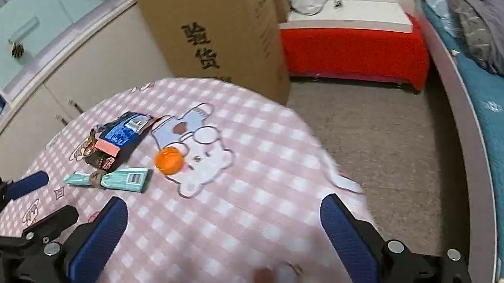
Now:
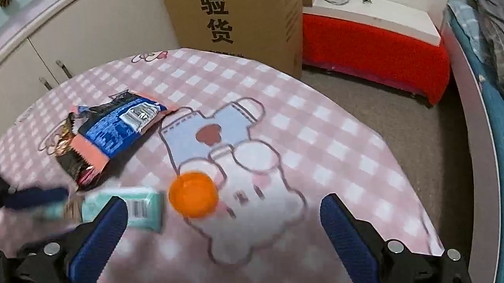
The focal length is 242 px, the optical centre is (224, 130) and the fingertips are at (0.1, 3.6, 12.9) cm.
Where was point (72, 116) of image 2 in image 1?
[94, 131]
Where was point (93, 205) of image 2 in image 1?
[110, 175]
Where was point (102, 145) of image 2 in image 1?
[115, 141]
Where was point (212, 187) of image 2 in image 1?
[181, 155]
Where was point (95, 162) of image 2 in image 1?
[112, 153]
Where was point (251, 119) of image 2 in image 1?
[205, 115]
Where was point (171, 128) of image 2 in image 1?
[158, 129]
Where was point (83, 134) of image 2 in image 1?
[102, 138]
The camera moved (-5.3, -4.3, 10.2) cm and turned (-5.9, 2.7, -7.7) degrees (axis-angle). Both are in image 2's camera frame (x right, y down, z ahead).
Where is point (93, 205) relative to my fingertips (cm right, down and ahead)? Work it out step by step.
Same point in image 1: (110, 175)
Lens distortion: significant, but it mostly cancels in the depth
Without the rotation = (110, 175) rotated by (5.9, -2.7, 7.7) degrees = (94, 134)
Disparity in y = 134 - 205 = -71 px
Pixels from centre = 134 - 130 = 4 px
Depth = (focal length * move down - pixels from centre * move ahead) / disparity = (242 * (-4.3) - 4 * 10.2) / (-71) = (-1040.6 - 40.8) / (-71) = -1081.4 / (-71) = 15.2 cm
Right of the camera ≈ -9.6 cm
Down from the camera ≈ 5.5 cm
From the fingertips = (right, down, depth) - fingertips = (-9.6, 5.5, 15.2) - (0.1, 3.6, 12.9) = (-9.7, 1.9, 2.3) cm
Is that point where the fingertips would close? no
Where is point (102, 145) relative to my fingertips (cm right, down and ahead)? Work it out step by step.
Same point in image 1: (115, 141)
Lens distortion: significant, but it mostly cancels in the depth
Without the rotation = (115, 141) rotated by (5.9, -2.7, 7.7) degrees = (102, 100)
Disparity in y = 100 - 145 = -45 px
Pixels from centre = 100 - 130 = -30 px
Depth = (focal length * move down - pixels from centre * move ahead) / disparity = (242 * (-4.3) - (-30) * 10.2) / (-45) = (-1040.6 - (-306)) / (-45) = -734.6 / (-45) = 16.3 cm
Right of the camera ≈ -9.0 cm
Down from the camera ≈ 1.2 cm
From the fingertips = (right, down, depth) - fingertips = (-9.0, 1.2, 16.3) - (0.1, 3.6, 12.9) = (-9.1, -2.4, 3.4) cm
Is that point where the fingertips would close? no
